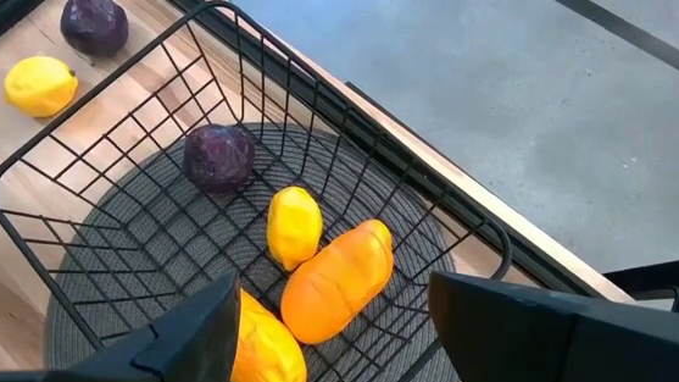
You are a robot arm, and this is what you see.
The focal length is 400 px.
> Along whichever side is longest, how long is the small lemon? Report lengths in mm. Just the number.
68
> Judging from the image, how far is the purple plum at (220, 156) from the small lemon at (294, 226)? Report lengths in mm. Just the number.
90
> Find the true width of the purple plum. Report lengths in mm. Just the number.
62
> Quick one: is the small lemon under 20 millimetres wide?
no
